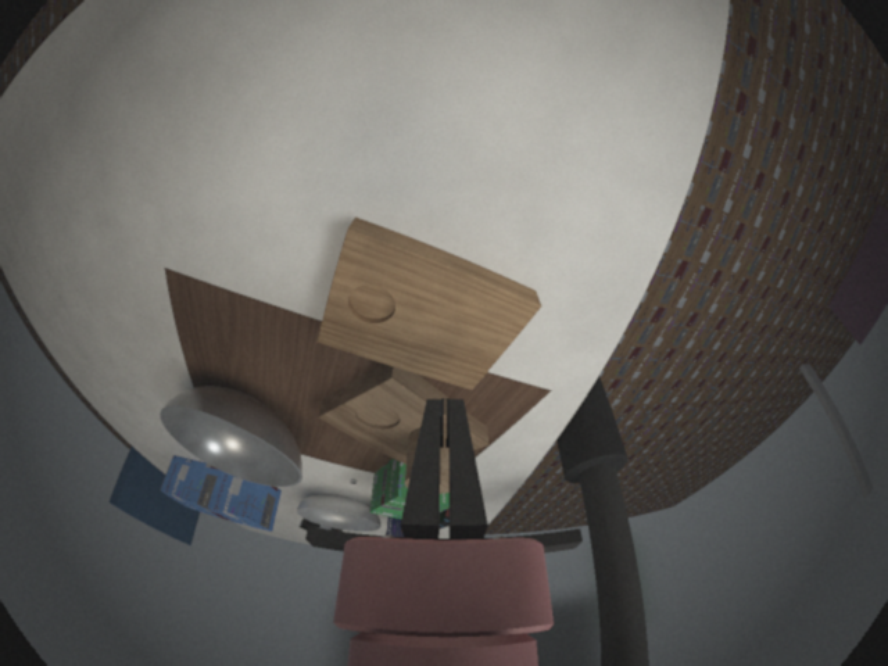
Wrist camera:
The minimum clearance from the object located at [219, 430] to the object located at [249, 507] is 14 centimeters.
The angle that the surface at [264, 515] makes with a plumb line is 0°.
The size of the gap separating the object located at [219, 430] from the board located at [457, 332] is 11 centimeters.
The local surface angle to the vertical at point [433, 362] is 90°.
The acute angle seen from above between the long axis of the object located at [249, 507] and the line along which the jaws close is 4°.
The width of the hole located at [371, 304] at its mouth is 3 centimeters.
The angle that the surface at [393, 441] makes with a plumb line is 90°.
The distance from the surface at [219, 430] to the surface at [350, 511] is 23 centimeters.
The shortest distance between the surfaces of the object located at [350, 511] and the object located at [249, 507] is 5 centimeters.
